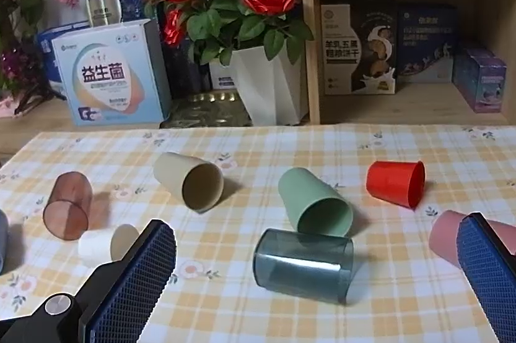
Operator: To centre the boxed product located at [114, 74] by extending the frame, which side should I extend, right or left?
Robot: left
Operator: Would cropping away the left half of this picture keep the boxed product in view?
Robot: no
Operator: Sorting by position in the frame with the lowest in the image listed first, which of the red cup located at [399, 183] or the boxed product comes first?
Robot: the red cup
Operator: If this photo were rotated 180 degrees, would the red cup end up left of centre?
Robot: yes
